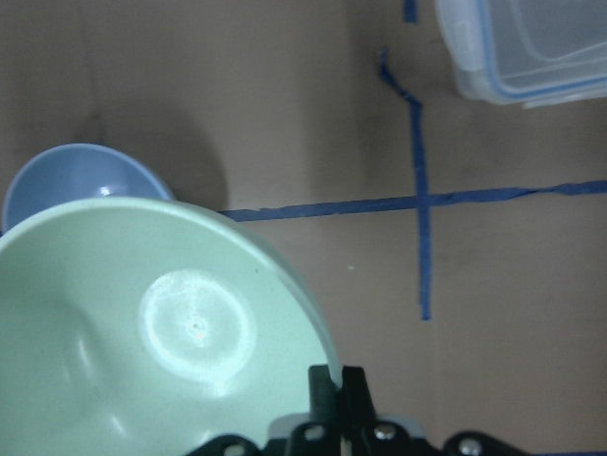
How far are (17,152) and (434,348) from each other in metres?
0.393

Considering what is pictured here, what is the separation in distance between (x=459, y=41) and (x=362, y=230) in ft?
0.516

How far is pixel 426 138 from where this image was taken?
0.354 metres

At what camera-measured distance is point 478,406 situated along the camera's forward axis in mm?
396

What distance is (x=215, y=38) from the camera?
35.2cm

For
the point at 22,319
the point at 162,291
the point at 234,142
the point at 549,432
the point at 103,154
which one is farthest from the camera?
the point at 549,432

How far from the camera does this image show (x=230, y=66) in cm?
35.5

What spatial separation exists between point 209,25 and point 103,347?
10.16 inches

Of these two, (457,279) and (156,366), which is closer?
(156,366)

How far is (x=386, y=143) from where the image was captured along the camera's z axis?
358mm

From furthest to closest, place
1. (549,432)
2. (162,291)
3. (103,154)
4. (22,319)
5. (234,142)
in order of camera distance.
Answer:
(549,432) → (234,142) → (103,154) → (162,291) → (22,319)

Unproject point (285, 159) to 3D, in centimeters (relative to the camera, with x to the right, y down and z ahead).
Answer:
(-1.5, -5.5, 36.7)

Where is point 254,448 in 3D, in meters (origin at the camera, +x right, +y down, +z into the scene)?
(-0.011, 0.052, 0.106)

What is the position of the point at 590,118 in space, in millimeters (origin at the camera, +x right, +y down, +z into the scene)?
(218, -83, 341)

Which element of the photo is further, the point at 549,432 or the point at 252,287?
the point at 549,432

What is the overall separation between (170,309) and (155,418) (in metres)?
0.048

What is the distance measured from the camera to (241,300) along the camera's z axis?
0.199 m

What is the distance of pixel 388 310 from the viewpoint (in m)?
0.385

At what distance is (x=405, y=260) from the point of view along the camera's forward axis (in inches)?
14.78

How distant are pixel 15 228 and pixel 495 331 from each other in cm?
35.6

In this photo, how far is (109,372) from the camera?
0.200m

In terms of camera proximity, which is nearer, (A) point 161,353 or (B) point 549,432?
(A) point 161,353

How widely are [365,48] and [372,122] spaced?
0.055 metres
